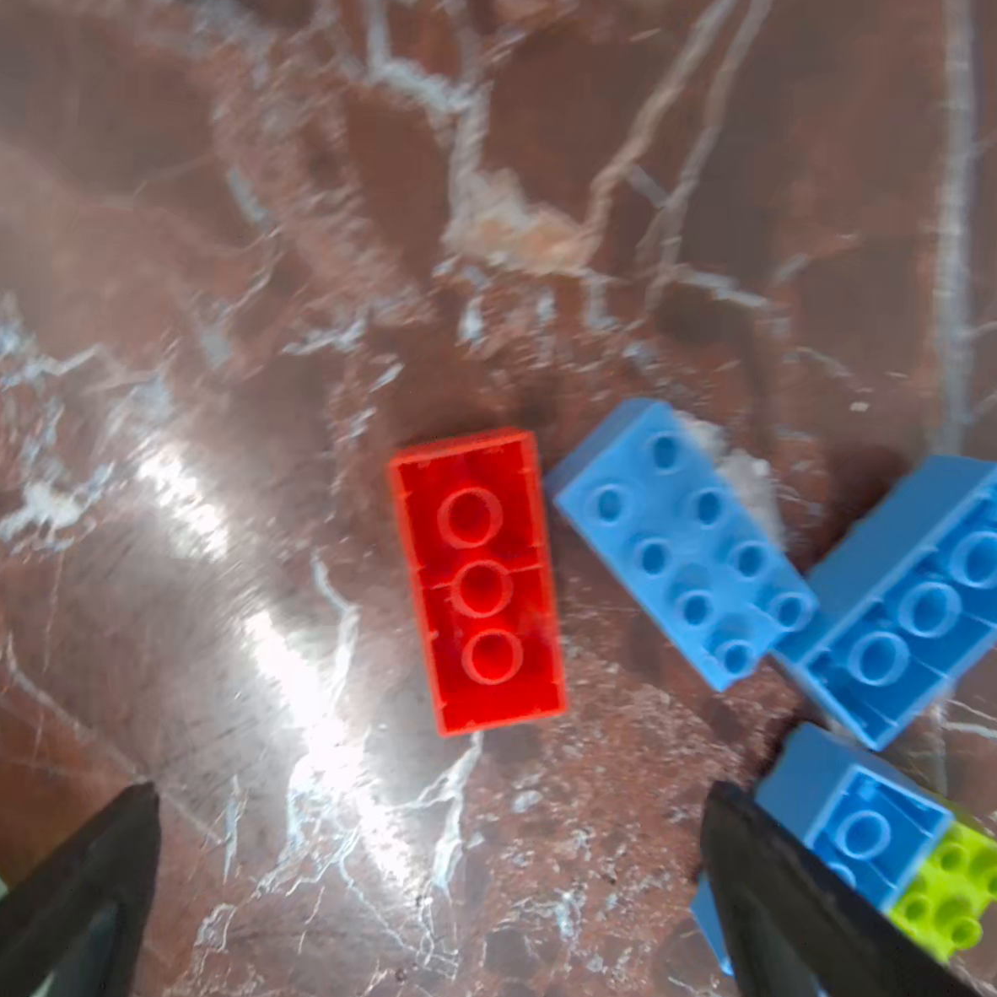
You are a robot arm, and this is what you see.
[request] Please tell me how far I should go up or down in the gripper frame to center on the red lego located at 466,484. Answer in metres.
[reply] 0.032 metres up.
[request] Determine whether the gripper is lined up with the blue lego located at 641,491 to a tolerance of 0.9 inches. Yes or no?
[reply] No.
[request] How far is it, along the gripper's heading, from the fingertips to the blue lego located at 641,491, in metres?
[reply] 0.056 metres.
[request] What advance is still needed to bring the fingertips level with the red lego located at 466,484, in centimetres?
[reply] 5.5 centimetres.
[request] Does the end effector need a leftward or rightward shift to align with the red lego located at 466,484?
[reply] Right.
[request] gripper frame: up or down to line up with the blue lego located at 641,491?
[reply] Up.
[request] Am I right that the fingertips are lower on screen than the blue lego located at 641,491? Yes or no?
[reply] Yes.
